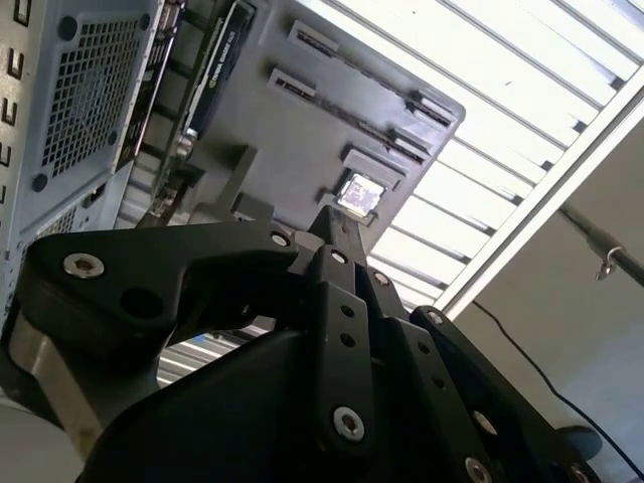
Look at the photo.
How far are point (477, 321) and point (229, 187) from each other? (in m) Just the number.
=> 1.423
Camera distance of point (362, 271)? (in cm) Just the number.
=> 12.4
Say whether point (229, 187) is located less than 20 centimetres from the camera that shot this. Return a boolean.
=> False
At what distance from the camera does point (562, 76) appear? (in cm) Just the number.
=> 32.2
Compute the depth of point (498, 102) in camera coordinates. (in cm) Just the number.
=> 33.3
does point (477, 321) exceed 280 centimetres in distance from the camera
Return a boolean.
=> False
